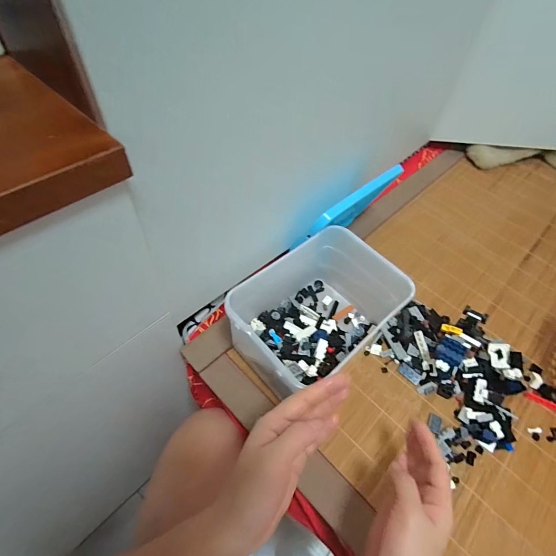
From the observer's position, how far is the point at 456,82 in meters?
0.742

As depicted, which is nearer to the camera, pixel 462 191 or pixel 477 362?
pixel 477 362

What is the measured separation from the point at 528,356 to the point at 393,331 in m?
0.214

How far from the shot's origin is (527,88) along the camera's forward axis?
0.766 metres

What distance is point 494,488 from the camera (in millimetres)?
405

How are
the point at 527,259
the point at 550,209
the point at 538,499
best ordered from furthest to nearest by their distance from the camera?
the point at 550,209, the point at 527,259, the point at 538,499

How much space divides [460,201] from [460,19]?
353 mm

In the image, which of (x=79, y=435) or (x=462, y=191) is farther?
(x=462, y=191)

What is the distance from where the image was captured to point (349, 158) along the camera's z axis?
0.708m

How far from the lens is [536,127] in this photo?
816 mm

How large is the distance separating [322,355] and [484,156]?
74.4 centimetres

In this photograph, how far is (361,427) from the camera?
432 millimetres

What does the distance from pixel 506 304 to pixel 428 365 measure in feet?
0.727

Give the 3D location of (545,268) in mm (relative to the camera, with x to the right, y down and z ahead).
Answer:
(507, -17, 635)

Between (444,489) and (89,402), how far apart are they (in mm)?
393

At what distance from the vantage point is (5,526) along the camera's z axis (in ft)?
1.315

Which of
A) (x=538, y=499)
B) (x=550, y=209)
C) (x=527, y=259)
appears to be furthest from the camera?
(x=550, y=209)

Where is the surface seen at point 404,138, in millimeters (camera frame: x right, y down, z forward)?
(286, -316, 759)

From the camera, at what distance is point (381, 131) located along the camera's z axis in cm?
71.5

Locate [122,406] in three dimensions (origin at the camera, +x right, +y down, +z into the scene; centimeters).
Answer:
(-21.0, 17.3, 45.3)

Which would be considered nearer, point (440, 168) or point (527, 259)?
point (527, 259)

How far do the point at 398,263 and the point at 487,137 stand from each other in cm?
50.2

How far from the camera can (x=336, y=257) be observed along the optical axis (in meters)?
0.511
